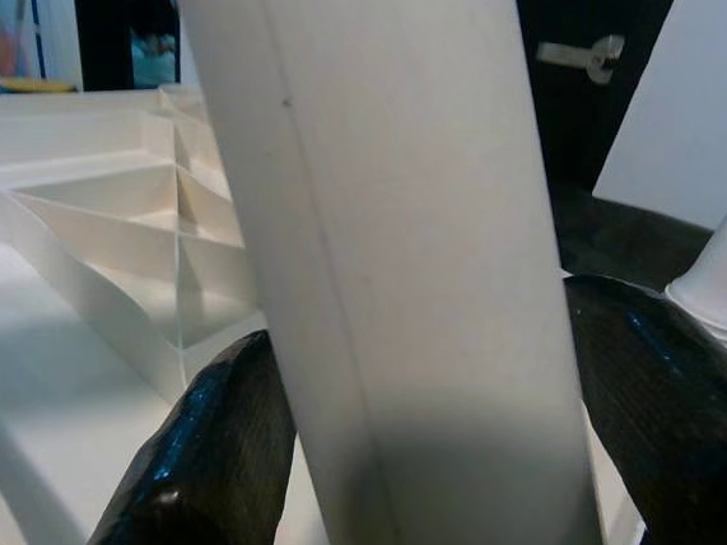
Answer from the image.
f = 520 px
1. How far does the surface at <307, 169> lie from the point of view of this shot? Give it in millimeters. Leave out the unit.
62
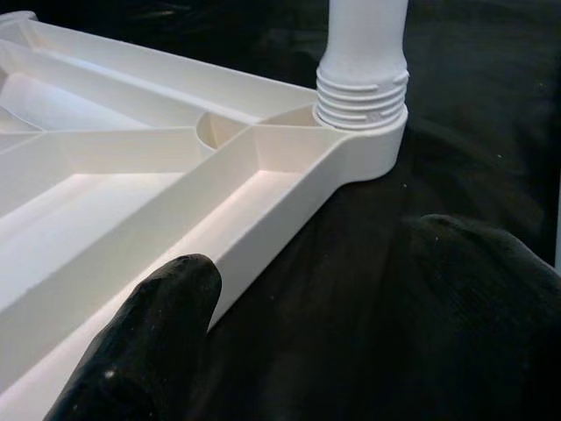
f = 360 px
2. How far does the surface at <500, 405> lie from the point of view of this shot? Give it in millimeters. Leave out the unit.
67
